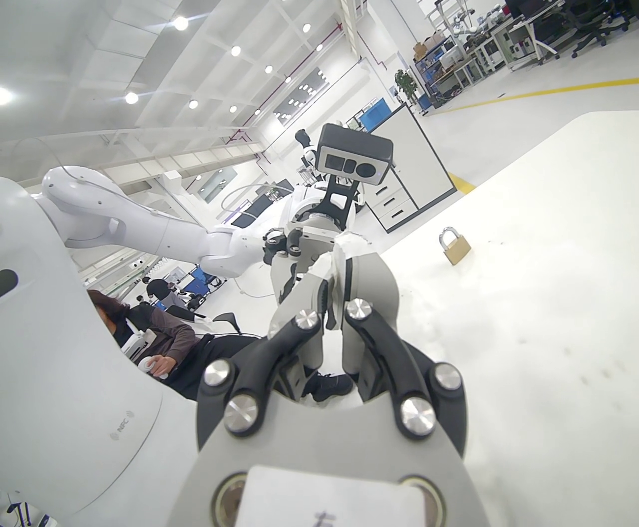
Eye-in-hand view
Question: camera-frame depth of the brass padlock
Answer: 0.41 meters

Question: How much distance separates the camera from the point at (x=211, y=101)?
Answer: 5.38 meters

